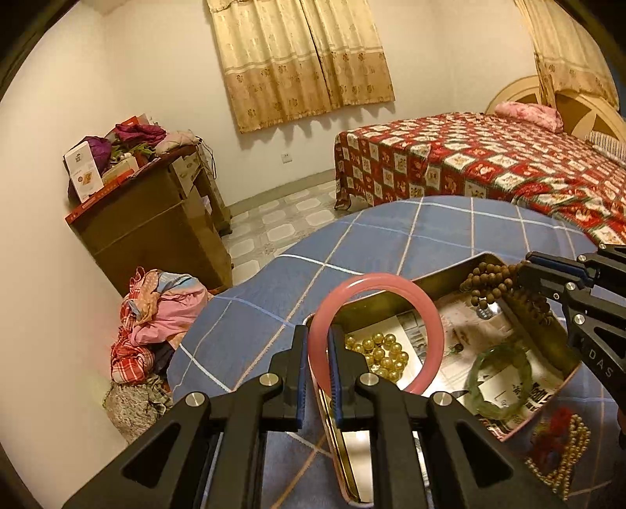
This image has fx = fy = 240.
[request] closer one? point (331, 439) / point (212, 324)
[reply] point (331, 439)
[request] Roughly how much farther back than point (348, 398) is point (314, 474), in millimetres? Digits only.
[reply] 60
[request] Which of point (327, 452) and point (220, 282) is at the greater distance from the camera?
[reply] point (220, 282)
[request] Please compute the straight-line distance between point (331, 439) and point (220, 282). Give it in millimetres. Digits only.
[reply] 1142
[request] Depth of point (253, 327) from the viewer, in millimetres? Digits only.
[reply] 244
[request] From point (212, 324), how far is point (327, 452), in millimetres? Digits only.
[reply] 199
